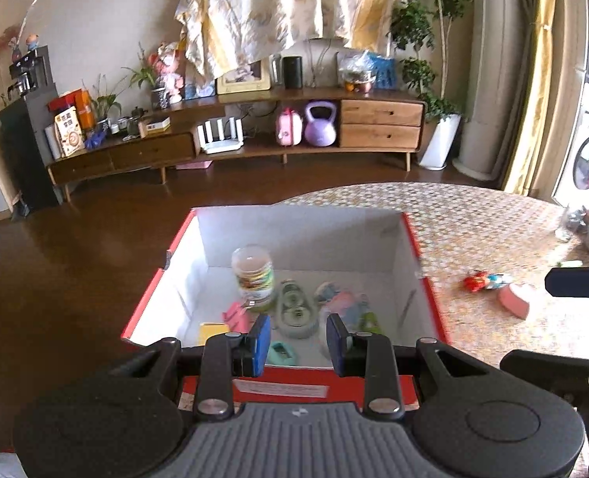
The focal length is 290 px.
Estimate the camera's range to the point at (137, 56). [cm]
Close to 146 cm.

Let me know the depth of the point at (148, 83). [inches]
The point at (148, 83) sits about 60 in away.

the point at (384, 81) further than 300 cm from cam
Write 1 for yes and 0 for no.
0

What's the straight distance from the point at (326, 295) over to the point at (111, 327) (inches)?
Around 40 in.

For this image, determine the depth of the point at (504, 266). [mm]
413 mm from the camera.

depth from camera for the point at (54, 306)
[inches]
I'd estimate 40 in.

